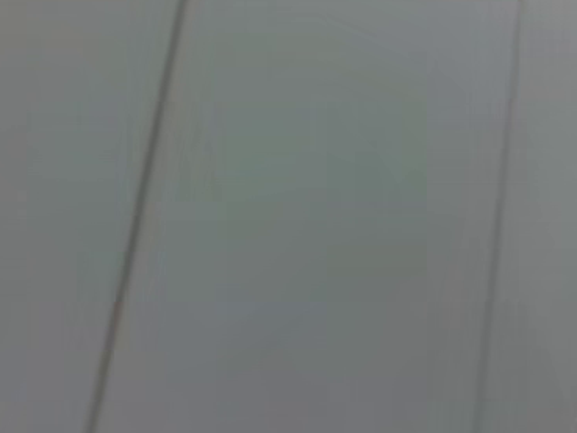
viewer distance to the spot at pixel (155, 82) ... 555 millimetres
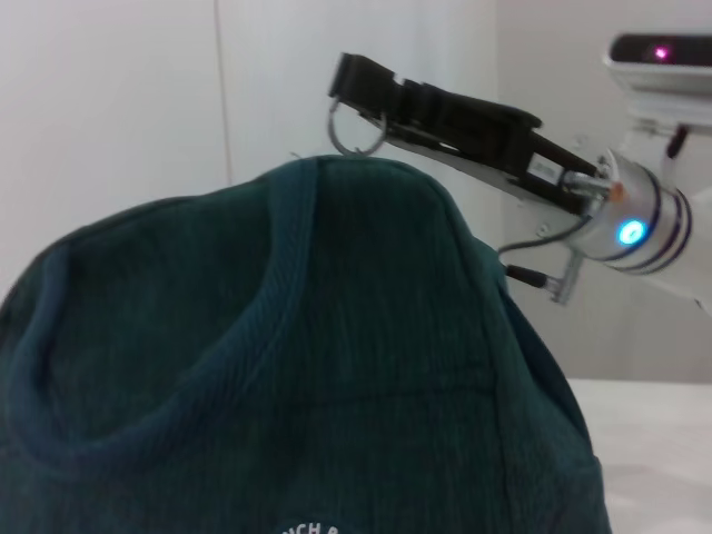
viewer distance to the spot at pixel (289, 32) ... 797 millimetres
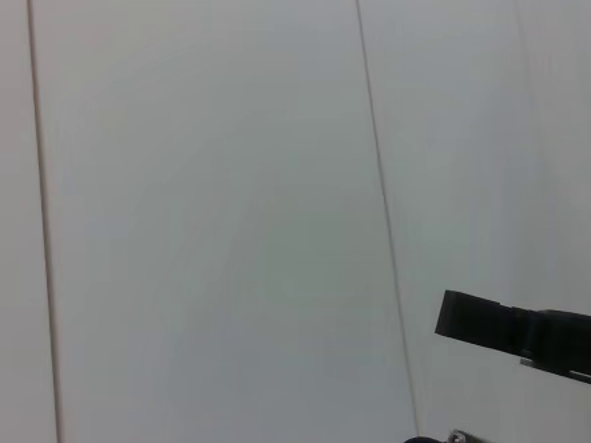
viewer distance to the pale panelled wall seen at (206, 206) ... 617 millimetres
